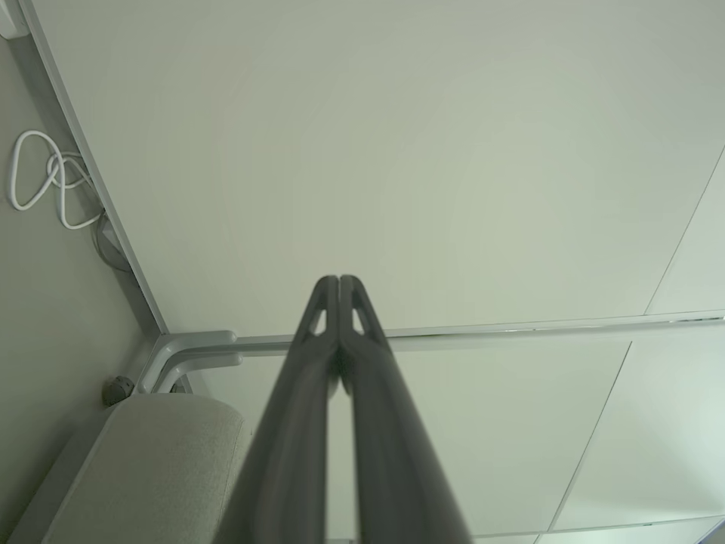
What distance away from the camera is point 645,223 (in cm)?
75.2

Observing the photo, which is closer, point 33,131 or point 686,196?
point 33,131

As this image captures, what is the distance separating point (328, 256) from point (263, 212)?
161 millimetres

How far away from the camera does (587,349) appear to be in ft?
3.069

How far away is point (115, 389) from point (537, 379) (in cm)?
100.8

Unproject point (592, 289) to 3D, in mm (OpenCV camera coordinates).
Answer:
(521, 40, 849)

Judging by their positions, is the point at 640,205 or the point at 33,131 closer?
the point at 33,131

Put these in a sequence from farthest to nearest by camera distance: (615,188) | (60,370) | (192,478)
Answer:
1. (615,188)
2. (60,370)
3. (192,478)

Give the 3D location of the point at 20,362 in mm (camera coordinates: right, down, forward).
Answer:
(-545, 145, 554)

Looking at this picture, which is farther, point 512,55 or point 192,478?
point 512,55

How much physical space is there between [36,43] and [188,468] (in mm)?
700

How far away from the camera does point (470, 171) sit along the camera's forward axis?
2.244ft

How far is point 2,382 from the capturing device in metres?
0.522

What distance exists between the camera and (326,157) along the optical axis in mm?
659

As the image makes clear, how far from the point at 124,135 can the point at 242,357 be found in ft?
1.872

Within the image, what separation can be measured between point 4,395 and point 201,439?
302 millimetres

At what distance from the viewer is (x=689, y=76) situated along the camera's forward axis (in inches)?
23.38

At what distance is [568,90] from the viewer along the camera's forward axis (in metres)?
0.607

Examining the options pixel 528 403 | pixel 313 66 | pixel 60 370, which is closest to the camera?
pixel 313 66

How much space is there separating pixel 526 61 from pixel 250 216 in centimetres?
55.1

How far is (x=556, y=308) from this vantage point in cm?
87.7

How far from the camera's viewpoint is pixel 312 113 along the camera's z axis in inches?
24.22

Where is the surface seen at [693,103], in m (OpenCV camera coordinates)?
(0.568, -0.289, 0.618)
